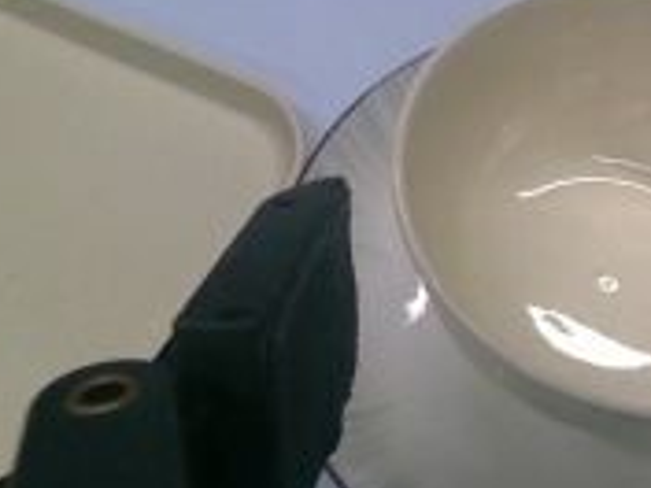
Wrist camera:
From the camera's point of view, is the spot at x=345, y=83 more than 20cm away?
Yep.
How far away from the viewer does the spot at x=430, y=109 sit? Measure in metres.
0.19m.
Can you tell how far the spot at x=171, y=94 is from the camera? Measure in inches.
About 11in.
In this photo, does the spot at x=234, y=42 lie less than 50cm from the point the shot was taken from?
Yep.
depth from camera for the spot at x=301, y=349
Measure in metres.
Roughly 0.08m from the viewpoint.
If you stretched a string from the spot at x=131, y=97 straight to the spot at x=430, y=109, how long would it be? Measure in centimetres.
Around 13cm, point to point.
